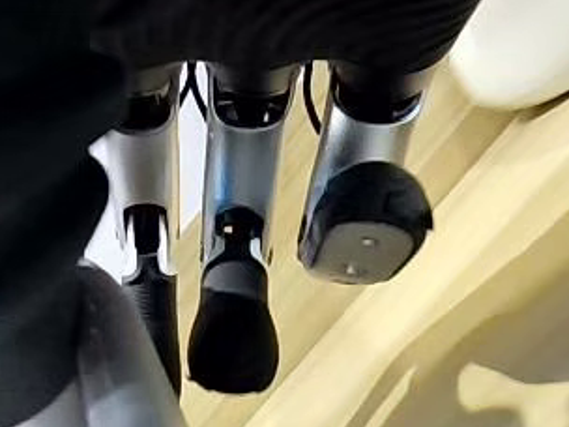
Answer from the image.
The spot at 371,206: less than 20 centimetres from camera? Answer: yep
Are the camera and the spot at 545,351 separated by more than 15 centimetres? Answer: nope
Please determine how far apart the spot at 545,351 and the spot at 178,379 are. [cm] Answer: I get 6.9 centimetres.
